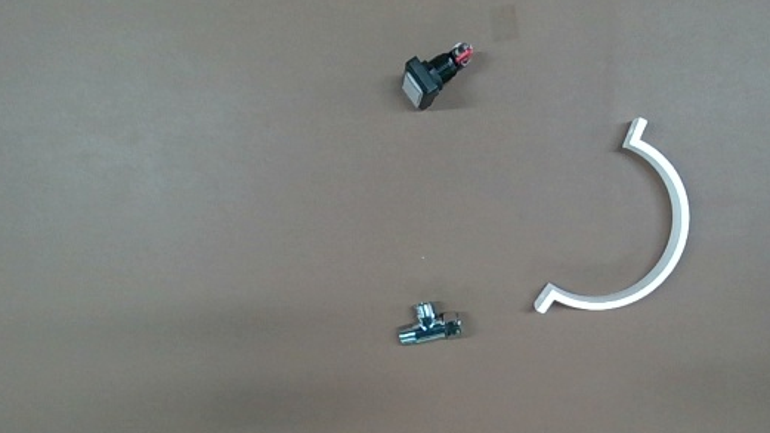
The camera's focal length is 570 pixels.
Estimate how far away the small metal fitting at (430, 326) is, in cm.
53.9
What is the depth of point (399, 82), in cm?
52.2
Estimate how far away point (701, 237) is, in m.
0.531
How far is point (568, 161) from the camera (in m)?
0.526
